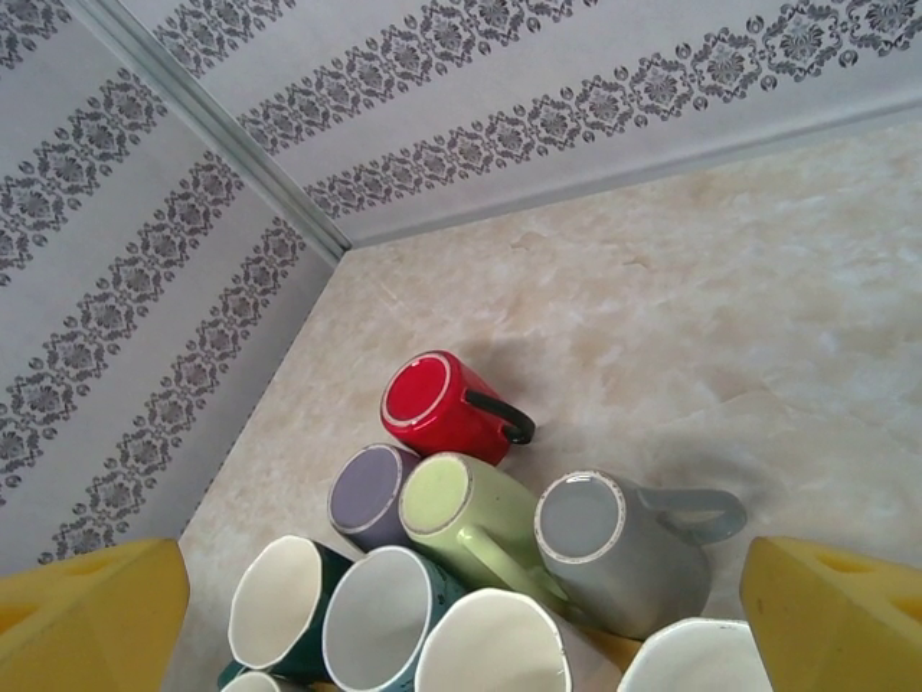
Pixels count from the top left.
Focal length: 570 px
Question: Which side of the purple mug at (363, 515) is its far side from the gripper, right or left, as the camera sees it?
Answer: left

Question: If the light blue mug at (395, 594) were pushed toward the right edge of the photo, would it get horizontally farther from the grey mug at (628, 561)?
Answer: no

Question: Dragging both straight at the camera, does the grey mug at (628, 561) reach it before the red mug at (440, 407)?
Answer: yes

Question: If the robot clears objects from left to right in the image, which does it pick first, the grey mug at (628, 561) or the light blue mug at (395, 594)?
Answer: the light blue mug

